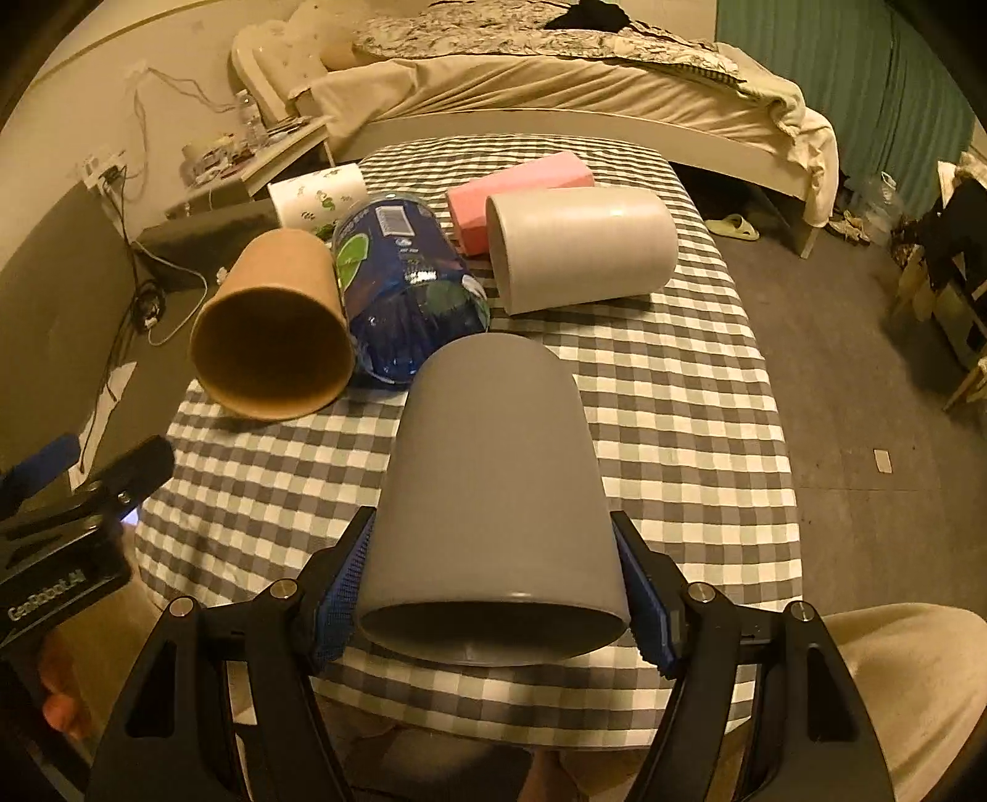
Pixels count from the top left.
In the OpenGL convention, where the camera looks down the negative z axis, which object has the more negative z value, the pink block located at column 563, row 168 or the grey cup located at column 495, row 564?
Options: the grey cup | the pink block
the pink block
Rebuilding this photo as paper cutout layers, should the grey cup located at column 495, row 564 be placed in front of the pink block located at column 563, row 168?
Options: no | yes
yes
